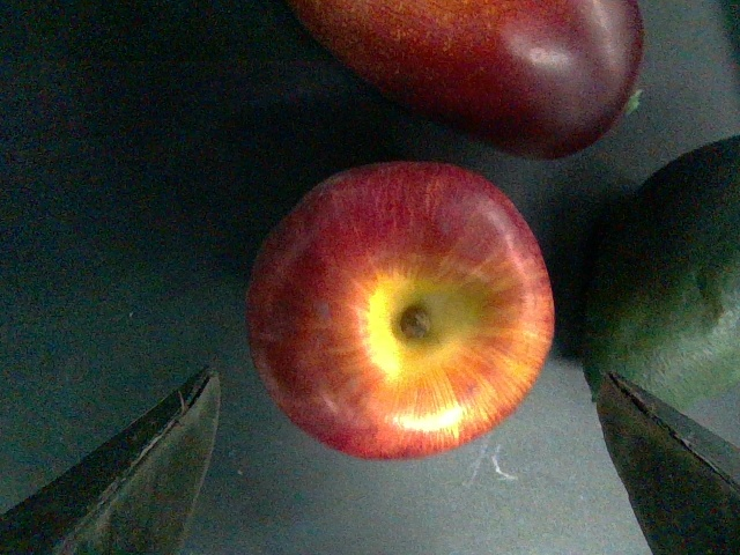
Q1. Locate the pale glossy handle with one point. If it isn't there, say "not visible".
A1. not visible

Q2. Which way should you move, and how far in each direction, so you point directly at the apple seen at x=400, y=310? Report lengths in centimeters. Use a full sentence. If it isn't there, say "not visible".
A2. The planar move that aligns the end effector with the apple seen at x=400, y=310 is 0.1 cm left and 1.3 cm up.

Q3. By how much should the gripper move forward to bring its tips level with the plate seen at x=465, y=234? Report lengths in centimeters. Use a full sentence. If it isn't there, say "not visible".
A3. not visible

